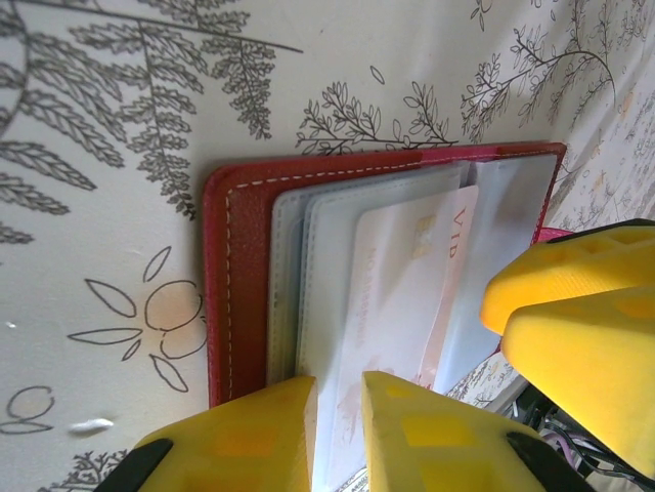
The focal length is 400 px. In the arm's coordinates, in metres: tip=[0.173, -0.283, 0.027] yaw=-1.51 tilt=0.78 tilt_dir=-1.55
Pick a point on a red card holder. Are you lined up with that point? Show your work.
Red card holder: at (242, 192)
Where the gripper would land if lowered straight down: (316, 375)
Offset right in the image ≈ -0.013 m
Offset up in the image ≈ 0.050 m
Image right, in the arm's axes = (cos(yaw), sin(yaw)) = (cos(-1.51), sin(-1.51)) = (0.061, -0.998)
Image up, in the arm's axes = (-sin(yaw), cos(yaw)) = (0.998, 0.061)
Move = offset right × image right + offset up × image up = -0.013 × (0.061, -0.998) + 0.050 × (0.998, 0.061) = (0.049, 0.016) m
Target = tip + move = (0.173, -0.283) + (0.049, 0.016) = (0.222, -0.267) m
Length of the move = √(0.049² + 0.016²) = 0.052 m
Lined up (within 0.02 m)? 0.052 ≥ 0.02, so no
